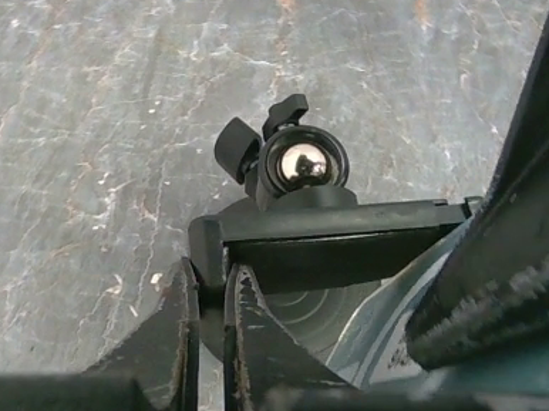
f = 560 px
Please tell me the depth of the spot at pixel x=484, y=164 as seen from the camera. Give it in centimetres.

37.3 centimetres

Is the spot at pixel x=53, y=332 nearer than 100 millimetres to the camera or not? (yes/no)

No

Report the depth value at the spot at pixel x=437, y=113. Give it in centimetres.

38.5 centimetres

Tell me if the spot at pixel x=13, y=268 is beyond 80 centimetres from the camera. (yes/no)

No

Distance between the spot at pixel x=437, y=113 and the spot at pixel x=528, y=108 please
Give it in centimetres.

30.9 centimetres

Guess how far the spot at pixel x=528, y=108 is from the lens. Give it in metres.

0.088 metres

